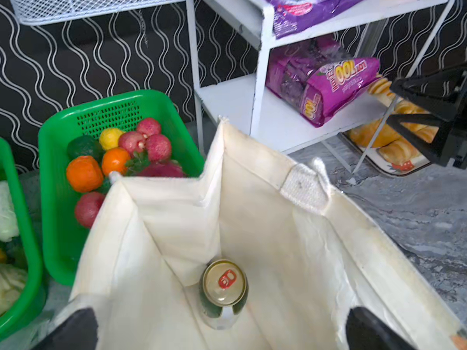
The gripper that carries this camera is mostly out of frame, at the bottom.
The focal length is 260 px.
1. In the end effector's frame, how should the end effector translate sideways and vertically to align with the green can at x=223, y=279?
0.003 metres to the right, 0.169 metres down
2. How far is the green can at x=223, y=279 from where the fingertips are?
0.244 metres
